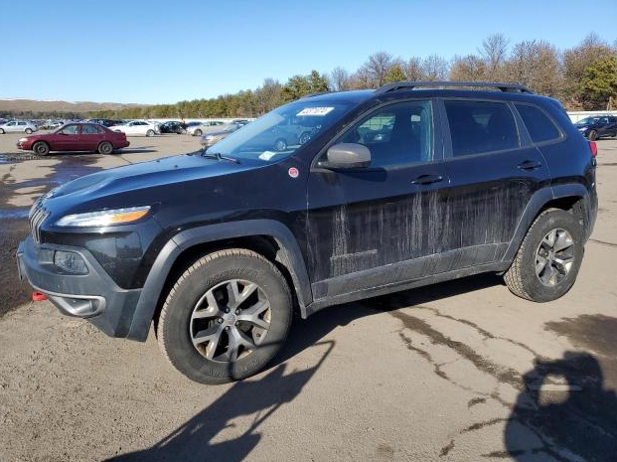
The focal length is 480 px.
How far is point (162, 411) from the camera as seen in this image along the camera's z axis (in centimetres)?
284

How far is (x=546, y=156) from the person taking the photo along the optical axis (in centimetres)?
420

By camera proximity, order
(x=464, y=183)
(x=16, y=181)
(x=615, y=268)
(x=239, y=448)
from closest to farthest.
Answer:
(x=239, y=448) → (x=464, y=183) → (x=615, y=268) → (x=16, y=181)

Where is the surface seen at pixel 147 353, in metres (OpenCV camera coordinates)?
(-1.18, 0.90, 3.51)

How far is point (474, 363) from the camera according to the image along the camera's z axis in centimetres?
336

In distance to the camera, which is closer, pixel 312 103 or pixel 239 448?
pixel 239 448

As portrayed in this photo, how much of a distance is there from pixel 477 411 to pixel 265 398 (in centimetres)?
127

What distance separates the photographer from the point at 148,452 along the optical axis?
2507 millimetres

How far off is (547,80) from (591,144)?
153 feet

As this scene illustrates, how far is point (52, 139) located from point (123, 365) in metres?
22.5

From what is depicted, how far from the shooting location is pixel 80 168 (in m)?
16.7

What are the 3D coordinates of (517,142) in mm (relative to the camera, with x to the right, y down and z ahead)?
(1812, -768, 4116)

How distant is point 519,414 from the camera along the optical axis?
2762 mm

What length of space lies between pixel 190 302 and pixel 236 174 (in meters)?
0.85

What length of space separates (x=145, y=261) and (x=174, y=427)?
0.95 metres

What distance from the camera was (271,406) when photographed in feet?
9.48

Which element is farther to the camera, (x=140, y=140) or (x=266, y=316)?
(x=140, y=140)

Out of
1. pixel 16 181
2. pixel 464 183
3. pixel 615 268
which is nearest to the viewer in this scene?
pixel 464 183

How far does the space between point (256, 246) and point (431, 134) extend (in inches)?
64.5

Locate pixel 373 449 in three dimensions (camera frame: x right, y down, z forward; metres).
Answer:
(0.34, 1.15, 2.51)

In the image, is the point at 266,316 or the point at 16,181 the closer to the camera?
the point at 266,316

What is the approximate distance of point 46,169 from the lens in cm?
1621

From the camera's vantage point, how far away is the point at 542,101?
447 cm
